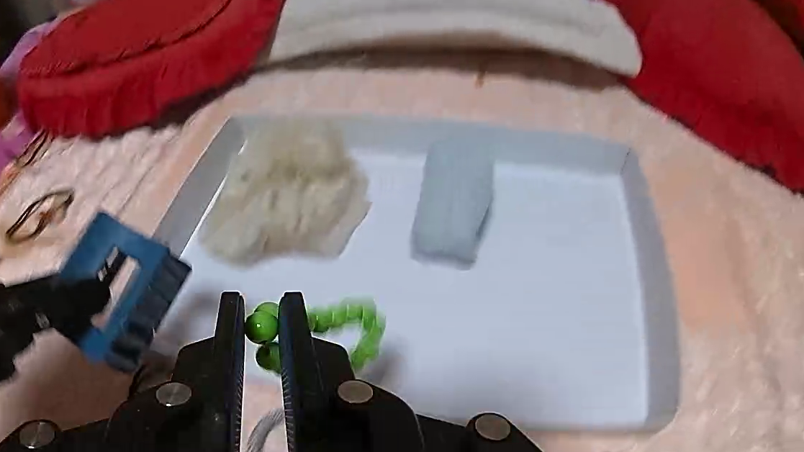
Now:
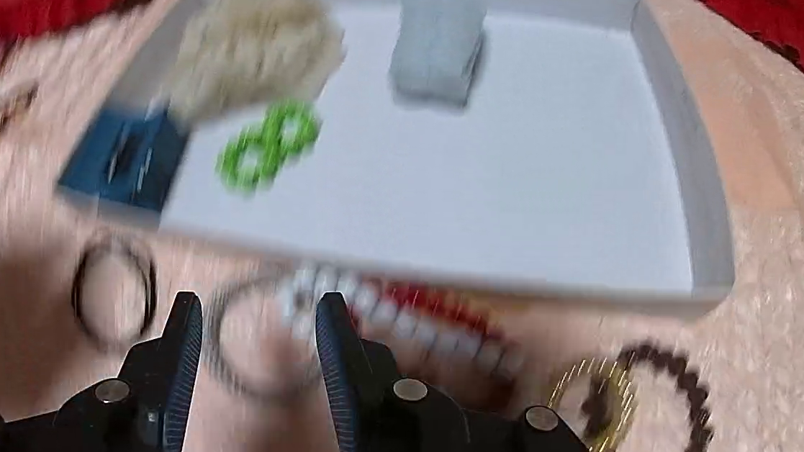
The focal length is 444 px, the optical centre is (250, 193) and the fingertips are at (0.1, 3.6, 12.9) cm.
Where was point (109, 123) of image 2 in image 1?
[157, 252]
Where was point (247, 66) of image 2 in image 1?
[288, 219]
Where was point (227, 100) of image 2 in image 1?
[266, 245]
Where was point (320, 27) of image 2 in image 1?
[350, 180]
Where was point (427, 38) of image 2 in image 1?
[446, 202]
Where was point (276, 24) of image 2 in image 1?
[311, 175]
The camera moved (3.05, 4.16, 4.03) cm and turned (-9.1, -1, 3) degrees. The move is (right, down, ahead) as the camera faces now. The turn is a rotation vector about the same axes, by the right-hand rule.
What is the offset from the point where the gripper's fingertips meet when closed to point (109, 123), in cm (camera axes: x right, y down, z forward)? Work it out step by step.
Same point in image 1: (157, 252)
Lens distortion: too large to triangulate
Estimated depth ≈ 25.3 cm
Right of the camera ≈ -8.4 cm
Down from the camera ≈ -4.2 cm
Offset = (right, down, depth) - fingertips = (-8.4, -4.2, 25.3) - (0.1, 3.6, 12.9) = (-8.5, -7.8, 12.4) cm
If I closed now, would that point be between the fingertips? no
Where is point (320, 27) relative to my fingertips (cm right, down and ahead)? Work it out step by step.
Same point in image 1: (350, 180)
Lens distortion: too large to triangulate
Estimated depth ≈ 26.2 cm
Right of the camera ≈ 4.4 cm
Down from the camera ≈ -10.4 cm
Offset = (right, down, depth) - fingertips = (4.4, -10.4, 26.2) - (0.1, 3.6, 12.9) = (4.3, -14.0, 13.3) cm
If I closed now, would that point be between the fingertips? no
